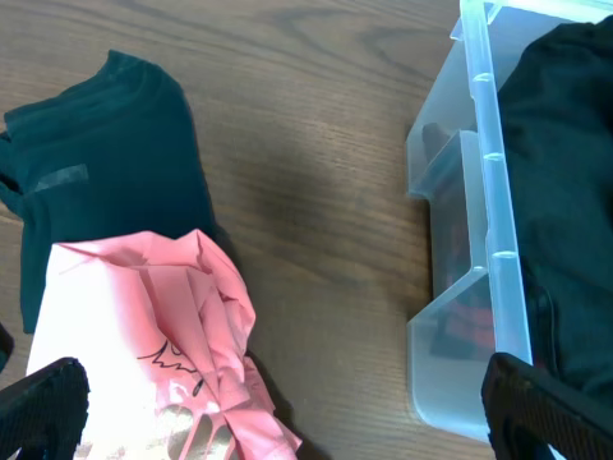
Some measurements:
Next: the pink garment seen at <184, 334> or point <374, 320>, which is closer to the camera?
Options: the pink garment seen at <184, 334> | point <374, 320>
the pink garment seen at <184, 334>
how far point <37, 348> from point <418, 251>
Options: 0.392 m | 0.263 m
0.263 m
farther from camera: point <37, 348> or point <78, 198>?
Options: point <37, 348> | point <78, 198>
point <78, 198>
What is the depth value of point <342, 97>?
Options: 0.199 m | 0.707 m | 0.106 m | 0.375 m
0.375 m
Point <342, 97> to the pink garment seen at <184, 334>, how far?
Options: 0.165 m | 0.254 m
0.254 m
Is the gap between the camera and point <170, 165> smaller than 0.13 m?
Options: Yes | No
No
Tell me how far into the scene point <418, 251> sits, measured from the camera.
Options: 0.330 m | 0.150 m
0.330 m
